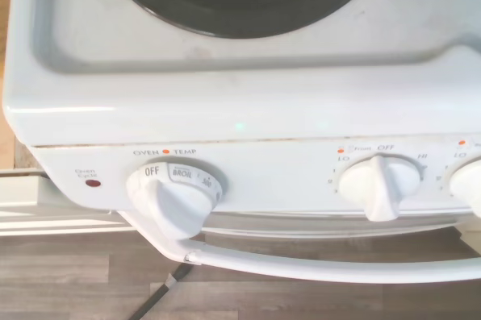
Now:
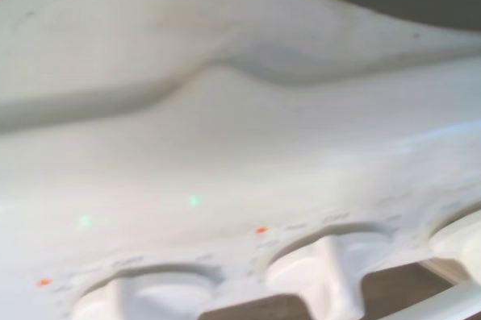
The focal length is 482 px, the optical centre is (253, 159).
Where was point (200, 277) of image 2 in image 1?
[414, 170]
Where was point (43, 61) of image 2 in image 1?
[369, 35]
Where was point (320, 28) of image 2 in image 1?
out of view
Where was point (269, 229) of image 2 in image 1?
[466, 142]
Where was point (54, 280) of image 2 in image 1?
[344, 151]
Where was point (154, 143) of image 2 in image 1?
[425, 78]
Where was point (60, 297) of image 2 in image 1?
[340, 164]
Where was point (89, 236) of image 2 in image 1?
[378, 124]
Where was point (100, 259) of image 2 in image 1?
[373, 142]
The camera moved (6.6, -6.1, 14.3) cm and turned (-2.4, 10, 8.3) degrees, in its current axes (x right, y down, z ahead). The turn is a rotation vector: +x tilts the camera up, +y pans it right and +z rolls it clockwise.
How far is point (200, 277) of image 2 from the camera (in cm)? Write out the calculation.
In image 1: (414, 170)
Lens distortion: small
Corrected for the turn = (414, 170) rotated by (2.4, -10, -8.3) degrees = (324, 133)
Shift in y = 133 - 277 = -144 px
Pixels from centre = 133 - 159 = -26 px
Depth = (focal length * move down - pixels from centre * move ahead) / shift = (482 * (-6.1) - (-26) * 14.3) / (-144) = (-2940.2 - (-371.8)) / (-144) = -2568.4 / (-144) = 17.8 cm
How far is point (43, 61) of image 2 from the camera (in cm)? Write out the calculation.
In image 1: (369, 35)
Lens distortion: small
Corrected for the turn = (369, 35) rotated by (2.4, -10, -8.3) degrees = (264, 7)
Shift in x = 264 - 43 = 221 px
Pixels from centre = 264 - 253 = 11 px
Depth = (focal length * move right - pixels from centre * move ahead) / shift = (482 * 6.6 - 11 * 14.3) / 221 = (3181.2 - 157.3) / 221 = 3023.9 / 221 = 13.7 cm
